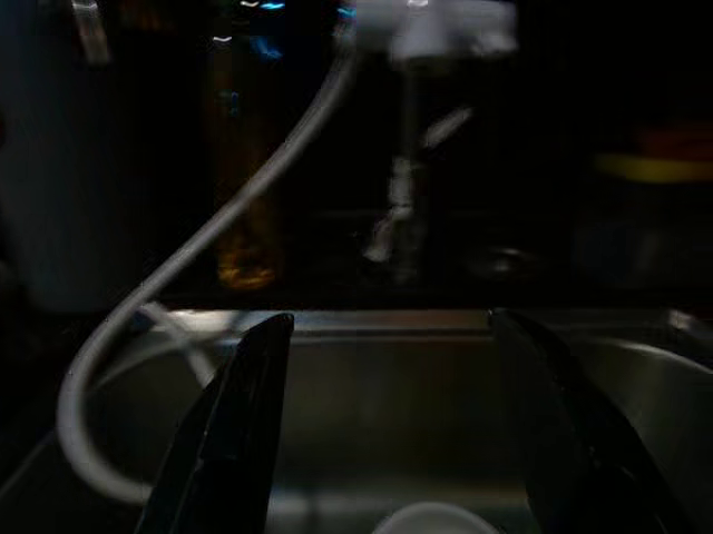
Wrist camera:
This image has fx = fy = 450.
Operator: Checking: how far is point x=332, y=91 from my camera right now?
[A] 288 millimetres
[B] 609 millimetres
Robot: A
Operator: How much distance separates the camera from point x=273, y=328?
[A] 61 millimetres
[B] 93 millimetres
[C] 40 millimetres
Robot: B
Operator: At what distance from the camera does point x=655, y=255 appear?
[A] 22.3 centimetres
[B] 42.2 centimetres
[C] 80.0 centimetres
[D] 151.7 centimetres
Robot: B
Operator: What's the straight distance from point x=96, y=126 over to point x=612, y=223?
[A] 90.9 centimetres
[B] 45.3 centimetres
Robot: B
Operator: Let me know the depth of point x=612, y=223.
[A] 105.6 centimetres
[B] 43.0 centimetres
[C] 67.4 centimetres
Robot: B
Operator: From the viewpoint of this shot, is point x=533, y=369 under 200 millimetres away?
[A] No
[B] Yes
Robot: B
